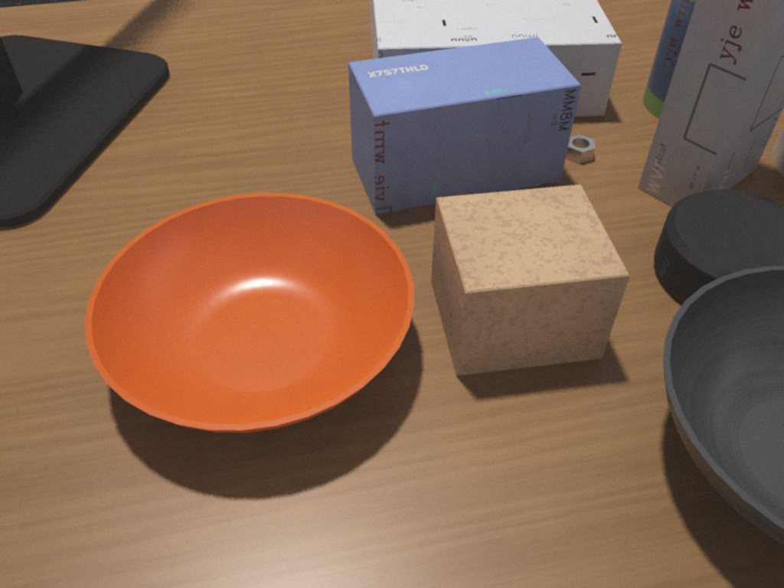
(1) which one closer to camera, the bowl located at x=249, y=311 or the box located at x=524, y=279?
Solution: the box
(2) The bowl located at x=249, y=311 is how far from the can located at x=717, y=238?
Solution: 26.8 cm
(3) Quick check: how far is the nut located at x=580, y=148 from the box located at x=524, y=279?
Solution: 20.5 cm
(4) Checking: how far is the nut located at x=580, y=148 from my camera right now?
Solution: 51.3 cm
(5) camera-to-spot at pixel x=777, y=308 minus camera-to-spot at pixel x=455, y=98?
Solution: -5.8 cm
